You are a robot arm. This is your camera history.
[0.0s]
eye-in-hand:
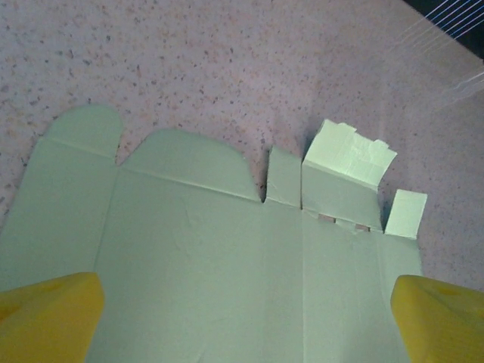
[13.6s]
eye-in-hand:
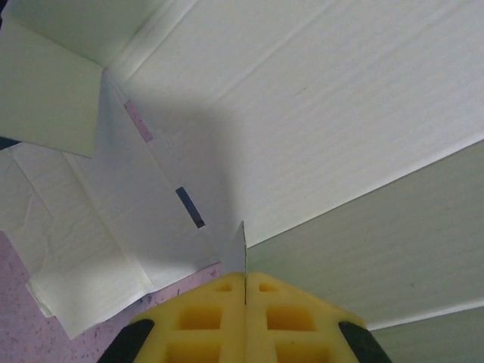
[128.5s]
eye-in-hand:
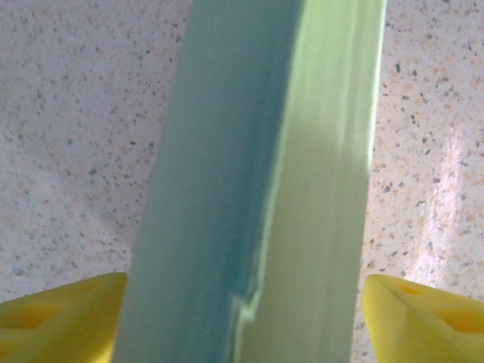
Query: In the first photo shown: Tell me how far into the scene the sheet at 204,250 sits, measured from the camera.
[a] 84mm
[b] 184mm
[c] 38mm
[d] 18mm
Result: [b] 184mm
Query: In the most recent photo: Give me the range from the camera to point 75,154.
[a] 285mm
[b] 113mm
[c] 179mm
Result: [c] 179mm
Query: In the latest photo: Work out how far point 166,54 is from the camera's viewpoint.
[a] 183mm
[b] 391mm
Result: [a] 183mm
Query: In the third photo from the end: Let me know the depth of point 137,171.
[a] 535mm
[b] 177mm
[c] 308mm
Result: [b] 177mm
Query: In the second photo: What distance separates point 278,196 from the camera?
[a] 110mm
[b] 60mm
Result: [a] 110mm
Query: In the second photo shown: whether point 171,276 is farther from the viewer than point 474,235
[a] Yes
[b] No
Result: [a] Yes
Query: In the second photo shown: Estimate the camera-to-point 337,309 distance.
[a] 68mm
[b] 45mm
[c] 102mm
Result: [a] 68mm
